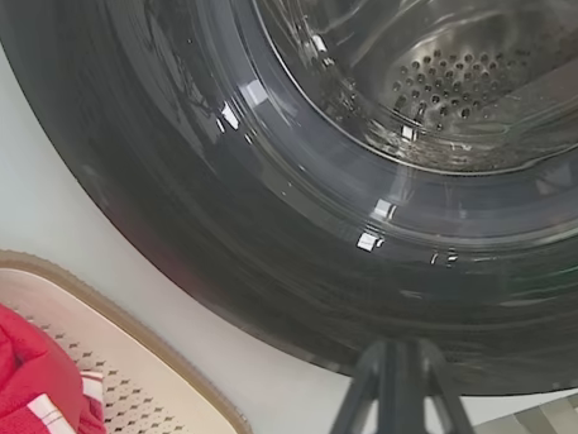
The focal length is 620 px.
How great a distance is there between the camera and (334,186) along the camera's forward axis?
0.42m

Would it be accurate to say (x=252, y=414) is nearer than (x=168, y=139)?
No

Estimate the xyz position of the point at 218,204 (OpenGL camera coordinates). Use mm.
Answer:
(-43, 7, -403)

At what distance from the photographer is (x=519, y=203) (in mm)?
399

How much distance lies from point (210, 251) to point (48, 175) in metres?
0.13

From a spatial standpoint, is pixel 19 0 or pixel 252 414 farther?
pixel 252 414

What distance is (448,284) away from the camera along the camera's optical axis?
39.9 centimetres

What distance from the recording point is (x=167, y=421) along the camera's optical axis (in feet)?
1.79

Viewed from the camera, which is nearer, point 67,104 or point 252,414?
point 67,104

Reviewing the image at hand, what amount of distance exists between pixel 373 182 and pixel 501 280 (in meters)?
0.11

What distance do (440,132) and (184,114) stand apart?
168mm

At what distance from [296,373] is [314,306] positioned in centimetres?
11.7

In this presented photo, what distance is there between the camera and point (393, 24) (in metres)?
0.41

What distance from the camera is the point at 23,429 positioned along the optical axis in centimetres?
39.4

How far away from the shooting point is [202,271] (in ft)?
1.41

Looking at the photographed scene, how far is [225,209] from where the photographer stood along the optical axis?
40.4 centimetres

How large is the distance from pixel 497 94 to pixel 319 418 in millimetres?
314

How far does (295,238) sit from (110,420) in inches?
10.41

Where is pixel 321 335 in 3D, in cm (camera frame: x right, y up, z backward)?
(2.3, -8.3, -43.1)

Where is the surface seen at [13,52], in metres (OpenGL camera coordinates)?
(-0.152, 0.091, -0.382)

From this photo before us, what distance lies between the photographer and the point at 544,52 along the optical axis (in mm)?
379
